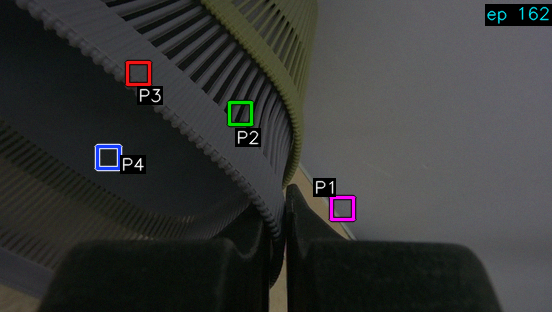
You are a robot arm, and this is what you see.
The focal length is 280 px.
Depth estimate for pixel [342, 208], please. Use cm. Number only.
59.3

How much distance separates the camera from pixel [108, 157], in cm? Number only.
23.7

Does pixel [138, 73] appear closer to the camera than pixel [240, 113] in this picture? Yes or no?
yes

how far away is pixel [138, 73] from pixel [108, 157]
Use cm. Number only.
19.6

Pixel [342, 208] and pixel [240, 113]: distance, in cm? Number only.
52.3

